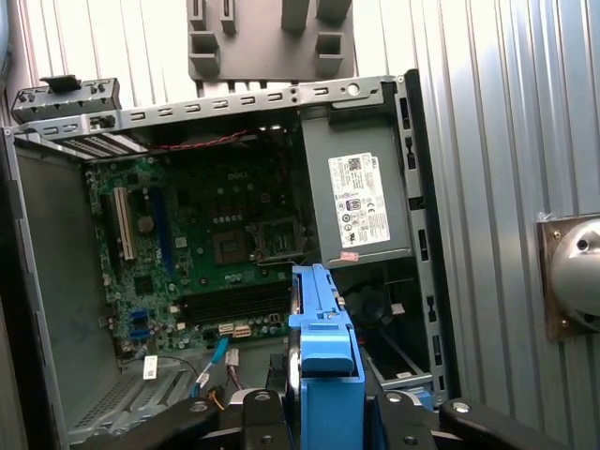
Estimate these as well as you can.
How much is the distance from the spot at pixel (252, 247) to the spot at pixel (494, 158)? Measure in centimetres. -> Approximately 33.9 cm.
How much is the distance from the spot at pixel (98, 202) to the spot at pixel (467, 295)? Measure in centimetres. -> Approximately 48.4 cm.
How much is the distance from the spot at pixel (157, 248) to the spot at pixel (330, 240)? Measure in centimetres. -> Approximately 23.9 cm.
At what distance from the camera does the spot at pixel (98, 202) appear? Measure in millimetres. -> The spot at pixel (98, 202) sits about 444 mm away.
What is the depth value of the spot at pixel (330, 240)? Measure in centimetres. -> It's roughly 32.0 cm from the lens.
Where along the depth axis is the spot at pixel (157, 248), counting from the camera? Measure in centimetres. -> 45.0 cm or so.
